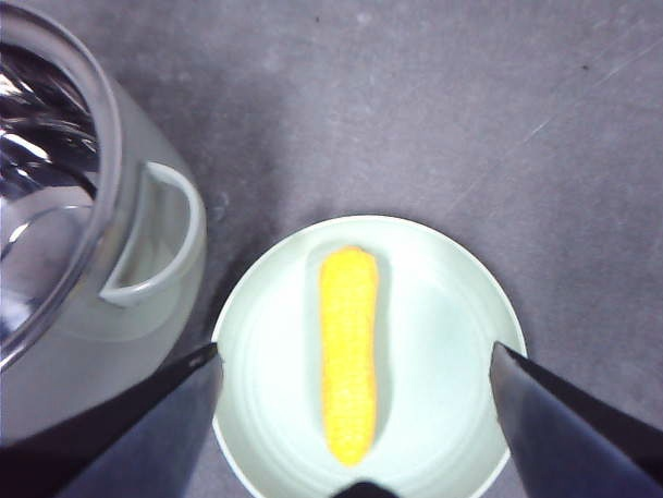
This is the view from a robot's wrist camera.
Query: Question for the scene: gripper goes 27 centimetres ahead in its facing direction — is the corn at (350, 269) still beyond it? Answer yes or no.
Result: no
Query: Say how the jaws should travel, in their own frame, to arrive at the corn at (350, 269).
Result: left 0.4 centimetres, down 4.6 centimetres, forward 17.4 centimetres
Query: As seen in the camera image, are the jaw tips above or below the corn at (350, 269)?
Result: below
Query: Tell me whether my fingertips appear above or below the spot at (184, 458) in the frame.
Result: above
